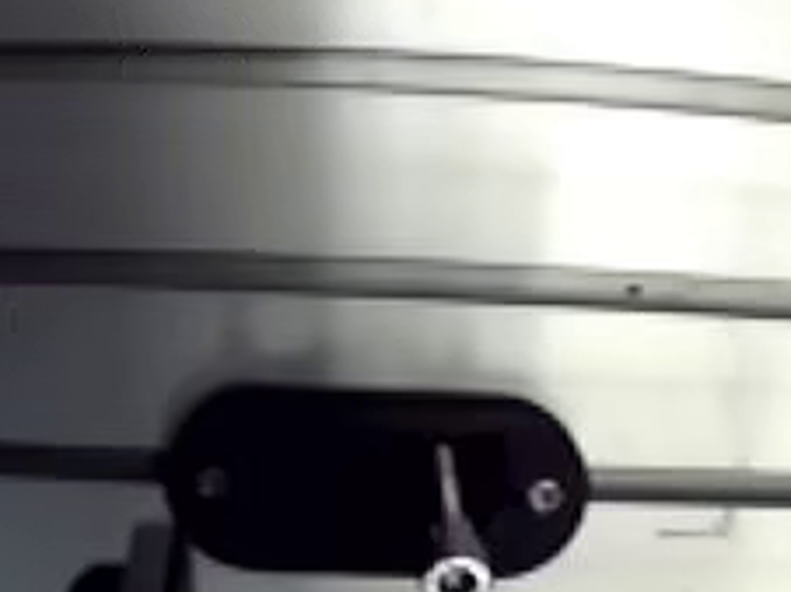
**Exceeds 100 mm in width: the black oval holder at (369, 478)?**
No

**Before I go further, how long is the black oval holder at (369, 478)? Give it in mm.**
About 105 mm

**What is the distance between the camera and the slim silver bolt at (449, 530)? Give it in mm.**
About 293 mm

